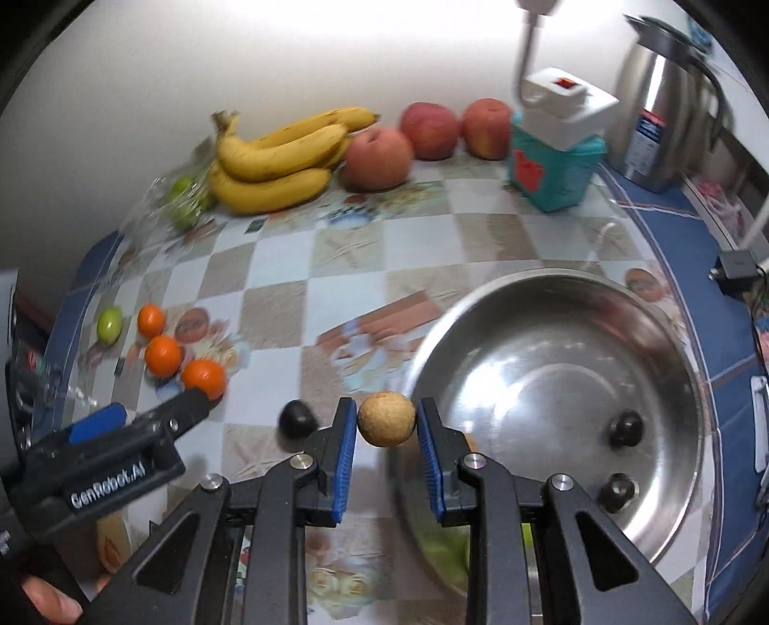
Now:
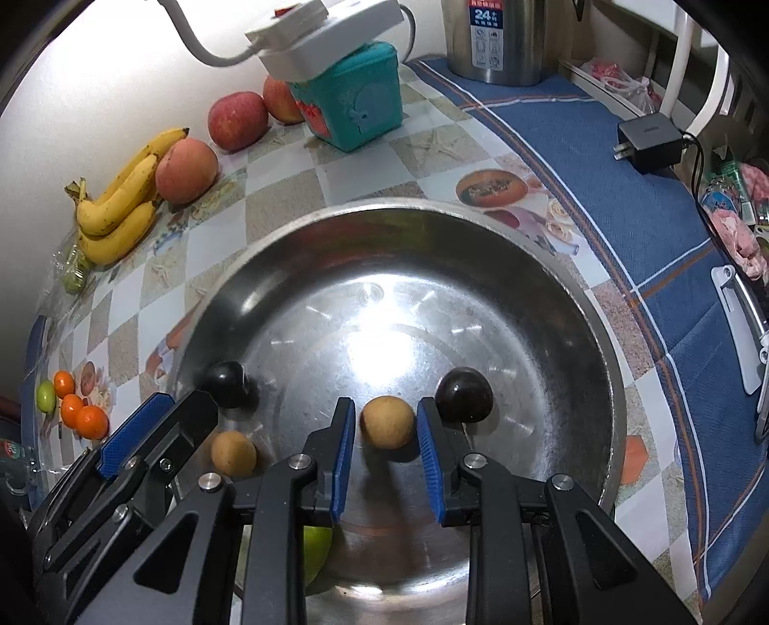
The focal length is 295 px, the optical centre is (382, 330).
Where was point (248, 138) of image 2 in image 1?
[442, 154]
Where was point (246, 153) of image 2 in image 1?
[436, 166]
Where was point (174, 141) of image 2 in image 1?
[367, 122]
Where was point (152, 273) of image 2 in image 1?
[328, 245]
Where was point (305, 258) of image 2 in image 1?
[541, 300]
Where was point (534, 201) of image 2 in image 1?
[666, 304]
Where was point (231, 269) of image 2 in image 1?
[489, 287]
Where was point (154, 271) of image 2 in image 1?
[331, 245]
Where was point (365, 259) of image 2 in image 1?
[578, 316]
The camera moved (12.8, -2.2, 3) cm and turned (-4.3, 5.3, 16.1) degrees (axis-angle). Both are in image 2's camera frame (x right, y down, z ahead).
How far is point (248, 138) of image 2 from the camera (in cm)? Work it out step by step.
In image 1: (442, 154)
Lens distortion: too large to triangulate
Depth ≈ 25.0 cm
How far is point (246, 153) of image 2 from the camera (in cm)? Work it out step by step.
In image 1: (436, 166)
Lens distortion: too large to triangulate
Depth ≈ 25.7 cm
